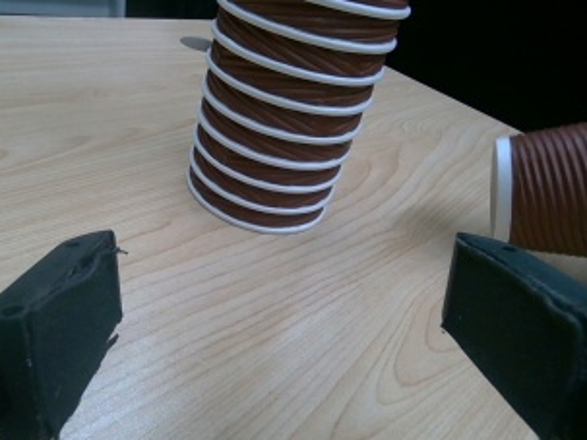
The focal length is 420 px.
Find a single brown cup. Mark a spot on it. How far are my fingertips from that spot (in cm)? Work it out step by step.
Where the fingertips would meet: pixel (278, 259), depth ~ 11.4 cm
Single brown cup: pixel (576, 192), depth ~ 19.6 cm
Ahead = object depth - fingertip depth = 19.6 - 11.4 = 8.2 cm
Right of the fingertips ~ 14.8 cm
Down from the fingertips ~ -2.6 cm
Distance = sqrt(ahead**2 + right**2 + down**2) = sqrt(8.2**2 + 14.8**2 + (-2.6)**2) = 17.1 cm
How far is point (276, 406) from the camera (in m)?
0.155
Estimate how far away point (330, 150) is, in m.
0.212
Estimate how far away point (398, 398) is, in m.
0.170
